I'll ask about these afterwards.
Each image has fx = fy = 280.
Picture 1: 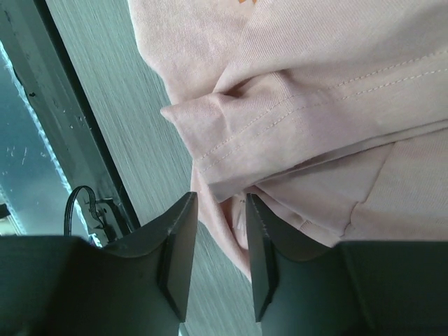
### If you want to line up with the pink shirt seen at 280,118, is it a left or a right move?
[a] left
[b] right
[b]

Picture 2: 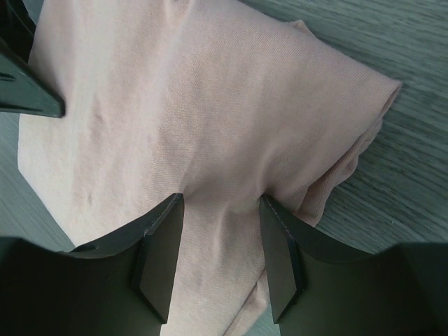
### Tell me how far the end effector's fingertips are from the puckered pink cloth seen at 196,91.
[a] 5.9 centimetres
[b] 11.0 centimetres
[a]

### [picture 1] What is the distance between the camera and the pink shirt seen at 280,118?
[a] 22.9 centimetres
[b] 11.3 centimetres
[b]

